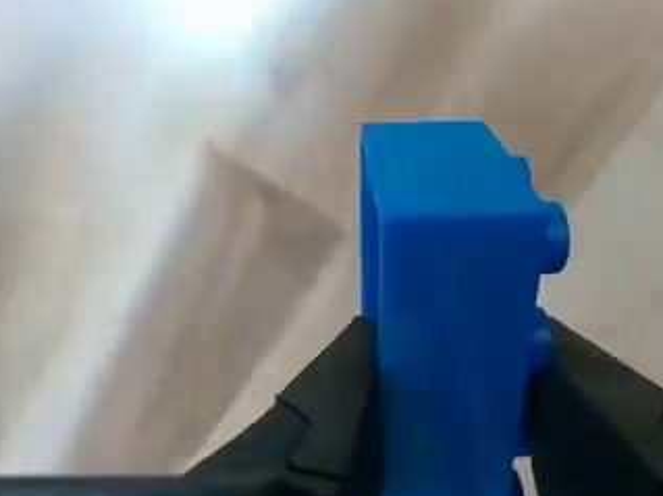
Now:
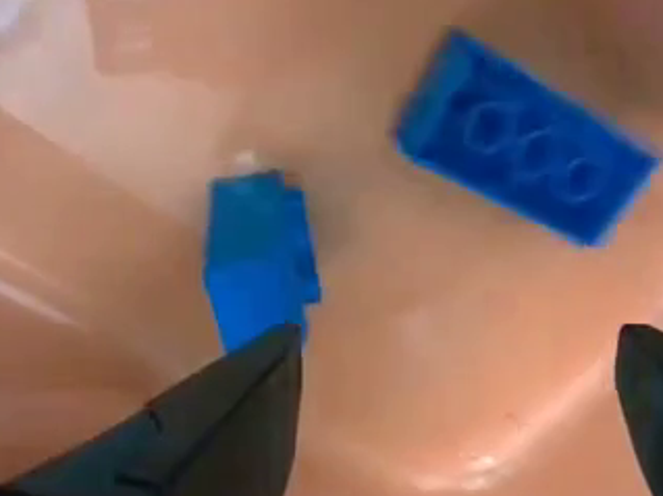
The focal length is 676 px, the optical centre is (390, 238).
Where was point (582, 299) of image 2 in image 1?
out of view
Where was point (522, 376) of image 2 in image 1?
out of view
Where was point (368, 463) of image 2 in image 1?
out of view
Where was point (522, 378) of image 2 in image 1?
out of view
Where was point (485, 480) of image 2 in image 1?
out of view
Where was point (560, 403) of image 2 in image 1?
out of view
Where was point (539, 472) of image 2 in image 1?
out of view
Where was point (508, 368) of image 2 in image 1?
out of view
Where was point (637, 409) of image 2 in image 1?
on the gripper
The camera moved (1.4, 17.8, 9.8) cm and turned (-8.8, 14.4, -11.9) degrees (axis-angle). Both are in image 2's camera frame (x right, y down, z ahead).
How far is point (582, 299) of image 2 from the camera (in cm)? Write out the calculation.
Match in image 1: out of view, so can't triangulate
Depth by eye: about 22.7 cm
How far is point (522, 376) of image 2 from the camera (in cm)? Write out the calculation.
Match in image 1: out of view, so can't triangulate
Depth by eye: about 23.9 cm
